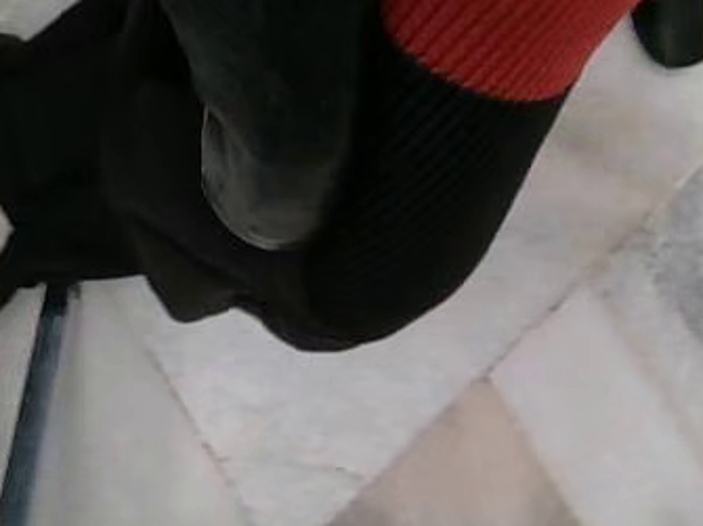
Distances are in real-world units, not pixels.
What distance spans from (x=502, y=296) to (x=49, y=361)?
0.34m

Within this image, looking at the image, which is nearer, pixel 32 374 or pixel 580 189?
pixel 32 374

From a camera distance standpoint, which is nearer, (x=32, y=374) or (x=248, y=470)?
(x=32, y=374)

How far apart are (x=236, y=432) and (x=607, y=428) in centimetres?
29.7

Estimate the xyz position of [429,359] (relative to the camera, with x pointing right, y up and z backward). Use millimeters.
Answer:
(60, -75, -654)

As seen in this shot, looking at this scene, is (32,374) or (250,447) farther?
(250,447)

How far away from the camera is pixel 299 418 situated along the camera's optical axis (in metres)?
0.65

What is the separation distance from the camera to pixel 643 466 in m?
0.69

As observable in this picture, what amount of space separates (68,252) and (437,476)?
331mm

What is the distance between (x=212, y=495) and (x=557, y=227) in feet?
1.11

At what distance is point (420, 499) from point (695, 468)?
0.757 feet

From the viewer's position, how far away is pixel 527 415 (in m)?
0.67

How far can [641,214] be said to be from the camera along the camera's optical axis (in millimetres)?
663

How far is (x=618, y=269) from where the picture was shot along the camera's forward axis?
0.67 metres

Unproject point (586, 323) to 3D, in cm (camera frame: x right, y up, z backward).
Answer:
(18.5, -4.8, -66.8)

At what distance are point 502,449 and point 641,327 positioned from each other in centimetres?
14.7

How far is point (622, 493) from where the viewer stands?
2.260 feet

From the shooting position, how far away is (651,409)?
0.68 meters

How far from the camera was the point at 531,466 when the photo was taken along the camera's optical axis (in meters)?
0.68

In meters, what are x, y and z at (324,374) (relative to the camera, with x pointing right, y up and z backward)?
(-0.021, -0.085, -0.645)

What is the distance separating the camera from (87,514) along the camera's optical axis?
0.63m
